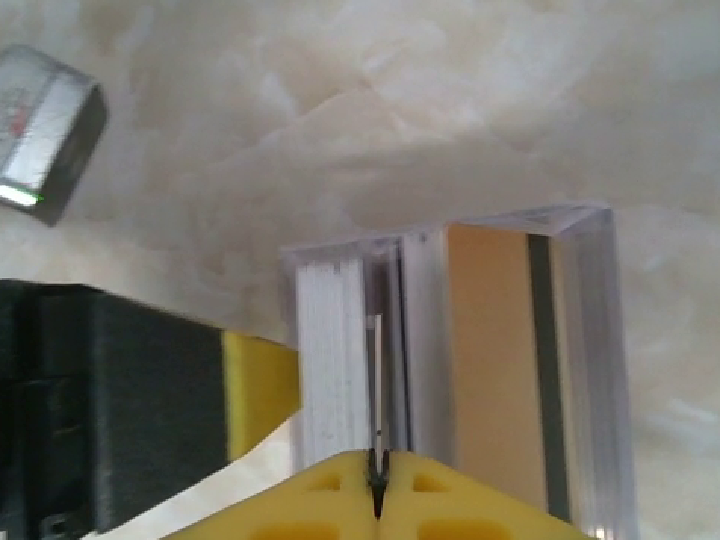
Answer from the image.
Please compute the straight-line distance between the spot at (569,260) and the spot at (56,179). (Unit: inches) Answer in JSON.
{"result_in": 6.2}

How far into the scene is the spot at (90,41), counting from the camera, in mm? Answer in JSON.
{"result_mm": 295}

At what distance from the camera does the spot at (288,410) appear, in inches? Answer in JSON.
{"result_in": 7.0}

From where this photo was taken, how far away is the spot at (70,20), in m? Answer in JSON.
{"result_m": 0.302}

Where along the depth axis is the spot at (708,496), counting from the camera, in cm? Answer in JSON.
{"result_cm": 17.5}

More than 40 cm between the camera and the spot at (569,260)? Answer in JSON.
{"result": false}

